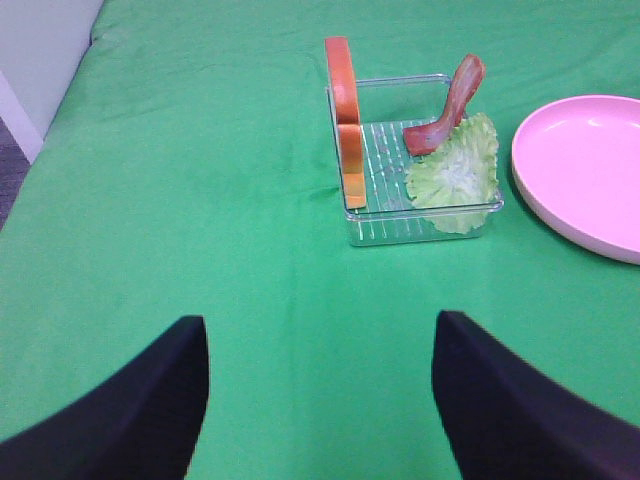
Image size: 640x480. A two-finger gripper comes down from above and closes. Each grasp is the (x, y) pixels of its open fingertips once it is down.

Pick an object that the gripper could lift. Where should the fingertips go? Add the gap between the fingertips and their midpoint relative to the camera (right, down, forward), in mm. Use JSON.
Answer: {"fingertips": [[415, 136], [501, 170]], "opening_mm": 84, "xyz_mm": [127, -59, 452]}

